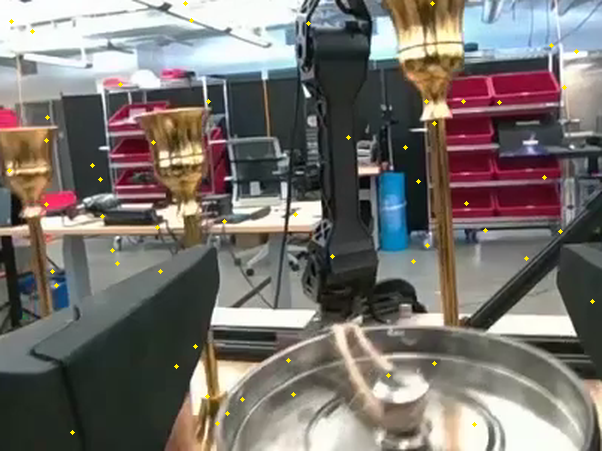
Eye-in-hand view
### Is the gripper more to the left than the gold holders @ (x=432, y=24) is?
yes

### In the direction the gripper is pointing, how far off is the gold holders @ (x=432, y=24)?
around 8.9cm

